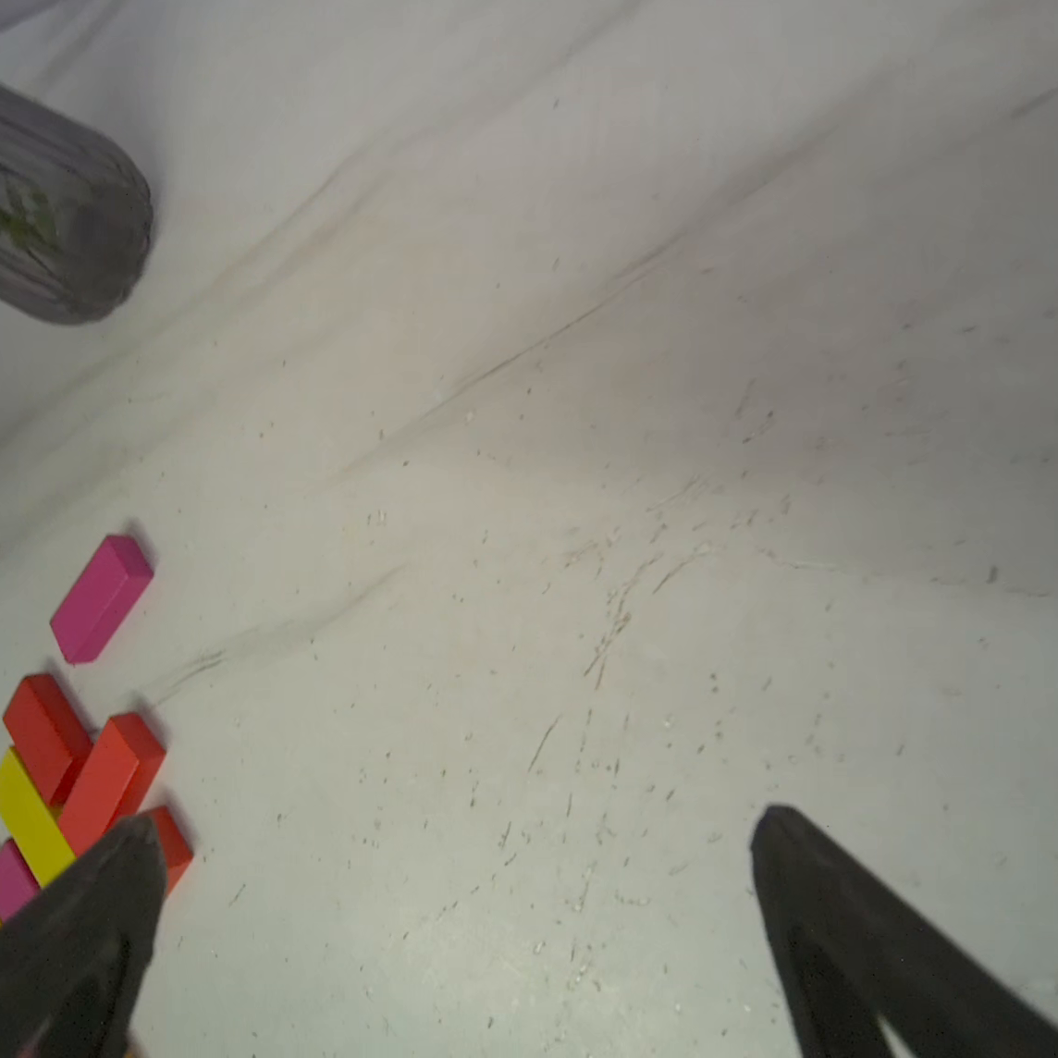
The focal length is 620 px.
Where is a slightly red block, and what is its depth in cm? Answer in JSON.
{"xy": [52, 744], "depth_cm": 31.2}
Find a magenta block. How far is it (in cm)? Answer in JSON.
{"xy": [114, 578], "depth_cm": 30.8}
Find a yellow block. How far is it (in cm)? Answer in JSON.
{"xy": [27, 817], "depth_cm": 31.1}
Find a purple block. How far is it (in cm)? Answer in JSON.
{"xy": [9, 882], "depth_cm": 31.1}
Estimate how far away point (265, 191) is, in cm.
31.3
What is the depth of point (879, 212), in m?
0.192
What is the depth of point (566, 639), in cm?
21.9
